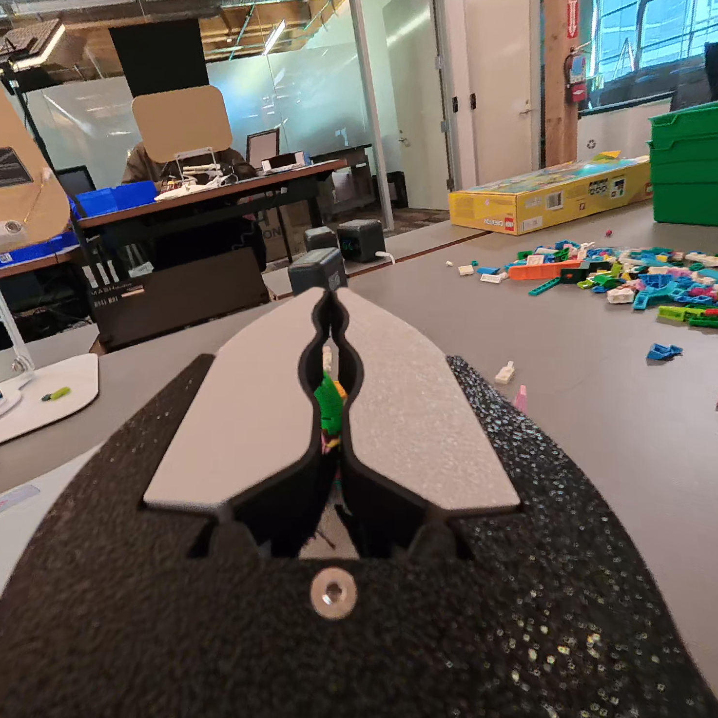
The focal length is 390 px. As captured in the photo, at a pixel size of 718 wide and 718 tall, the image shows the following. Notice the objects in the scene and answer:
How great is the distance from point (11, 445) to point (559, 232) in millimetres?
683

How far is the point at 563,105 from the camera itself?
10.240 ft

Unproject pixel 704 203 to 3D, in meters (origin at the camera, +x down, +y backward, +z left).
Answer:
(-0.186, -0.473, -0.397)

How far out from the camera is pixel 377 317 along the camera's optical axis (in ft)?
0.359

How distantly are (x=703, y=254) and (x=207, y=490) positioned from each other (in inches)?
19.61

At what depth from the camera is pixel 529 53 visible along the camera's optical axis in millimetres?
4309

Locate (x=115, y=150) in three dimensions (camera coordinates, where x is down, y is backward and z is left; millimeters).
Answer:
(-1799, -3033, 2105)

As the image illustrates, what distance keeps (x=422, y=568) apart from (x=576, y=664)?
0.060 feet

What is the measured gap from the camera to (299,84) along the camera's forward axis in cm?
343.8

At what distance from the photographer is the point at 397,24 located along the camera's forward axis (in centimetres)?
401.3

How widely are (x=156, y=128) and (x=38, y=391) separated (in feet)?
4.621

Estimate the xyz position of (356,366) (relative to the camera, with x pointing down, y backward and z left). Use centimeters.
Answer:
(0.1, -9.5, 0.2)

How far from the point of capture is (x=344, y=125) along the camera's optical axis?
3760 mm

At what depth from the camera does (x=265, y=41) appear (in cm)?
324.1

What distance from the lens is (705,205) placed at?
47.5cm

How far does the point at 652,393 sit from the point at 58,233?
543 mm

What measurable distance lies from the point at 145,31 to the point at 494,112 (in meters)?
4.340

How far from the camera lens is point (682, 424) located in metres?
0.225
